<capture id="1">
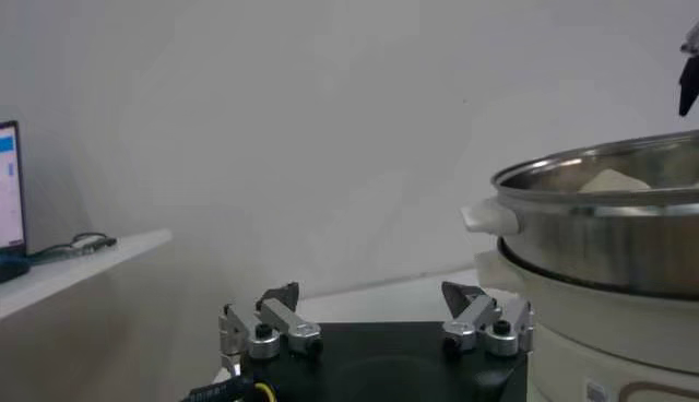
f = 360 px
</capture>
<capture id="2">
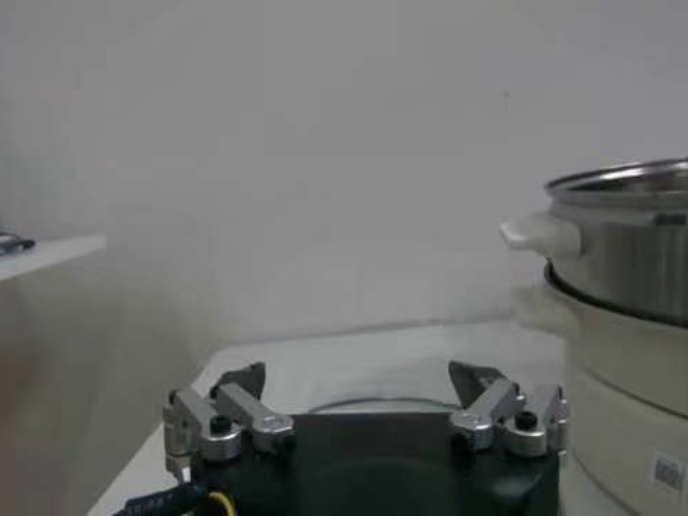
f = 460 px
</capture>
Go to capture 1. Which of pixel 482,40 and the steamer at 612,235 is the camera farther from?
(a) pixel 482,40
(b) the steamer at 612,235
a
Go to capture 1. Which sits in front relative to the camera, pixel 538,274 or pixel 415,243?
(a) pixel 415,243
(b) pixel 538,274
b
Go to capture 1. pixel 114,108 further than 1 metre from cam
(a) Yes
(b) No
b
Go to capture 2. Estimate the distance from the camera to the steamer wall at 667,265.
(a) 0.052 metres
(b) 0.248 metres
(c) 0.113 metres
b
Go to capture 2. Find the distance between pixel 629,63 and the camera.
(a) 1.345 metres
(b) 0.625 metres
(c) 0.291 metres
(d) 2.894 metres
b
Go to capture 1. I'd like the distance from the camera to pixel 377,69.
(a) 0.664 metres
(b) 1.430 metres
a
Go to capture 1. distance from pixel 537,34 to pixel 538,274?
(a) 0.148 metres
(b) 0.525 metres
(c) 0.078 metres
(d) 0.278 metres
b
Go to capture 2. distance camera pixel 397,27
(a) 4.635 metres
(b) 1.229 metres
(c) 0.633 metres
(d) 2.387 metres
c
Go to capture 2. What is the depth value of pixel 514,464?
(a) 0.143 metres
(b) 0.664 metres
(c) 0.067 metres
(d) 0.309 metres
a
